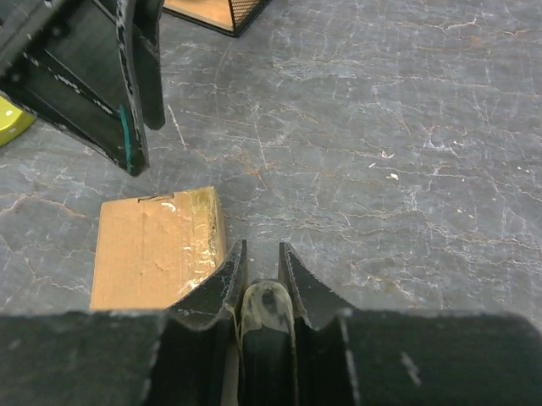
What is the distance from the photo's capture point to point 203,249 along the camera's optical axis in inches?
9.65

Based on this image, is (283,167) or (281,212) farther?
(283,167)

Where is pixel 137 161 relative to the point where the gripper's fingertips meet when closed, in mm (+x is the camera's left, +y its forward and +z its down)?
(75, 44, -45)

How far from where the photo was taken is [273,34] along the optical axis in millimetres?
408

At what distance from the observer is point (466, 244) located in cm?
28.4

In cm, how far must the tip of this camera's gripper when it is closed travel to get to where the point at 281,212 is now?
16.0

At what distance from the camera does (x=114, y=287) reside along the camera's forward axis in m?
0.239

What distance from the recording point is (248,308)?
0.094 meters

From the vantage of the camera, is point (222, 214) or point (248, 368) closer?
point (248, 368)

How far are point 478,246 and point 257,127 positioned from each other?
23.6 cm

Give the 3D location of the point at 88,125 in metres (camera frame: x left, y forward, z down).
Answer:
(0.097, 0.177, -0.042)

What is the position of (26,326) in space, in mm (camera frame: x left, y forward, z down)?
(25, 34, 13)

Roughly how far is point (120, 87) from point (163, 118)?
0.104m

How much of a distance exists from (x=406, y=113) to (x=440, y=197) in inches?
3.90

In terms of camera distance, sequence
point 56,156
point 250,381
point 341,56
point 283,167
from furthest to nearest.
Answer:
point 341,56
point 56,156
point 283,167
point 250,381

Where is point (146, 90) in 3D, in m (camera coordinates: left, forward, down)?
(0.094, 0.251, -0.086)

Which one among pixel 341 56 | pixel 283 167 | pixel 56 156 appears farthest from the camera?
pixel 341 56

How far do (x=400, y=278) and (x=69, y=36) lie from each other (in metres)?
0.276

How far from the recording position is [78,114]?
0.567 feet

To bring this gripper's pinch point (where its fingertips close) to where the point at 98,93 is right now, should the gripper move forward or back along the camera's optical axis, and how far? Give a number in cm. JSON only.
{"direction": "forward", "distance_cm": 2.0}

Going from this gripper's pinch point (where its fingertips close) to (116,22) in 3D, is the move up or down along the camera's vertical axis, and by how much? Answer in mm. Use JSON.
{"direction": "up", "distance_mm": 105}

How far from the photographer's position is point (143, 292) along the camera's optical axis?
23.6 cm

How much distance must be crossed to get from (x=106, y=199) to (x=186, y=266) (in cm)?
14.2

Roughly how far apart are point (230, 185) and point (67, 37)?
18.9 centimetres

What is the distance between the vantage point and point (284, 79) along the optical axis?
37.6 centimetres

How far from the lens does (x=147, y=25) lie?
0.753 feet
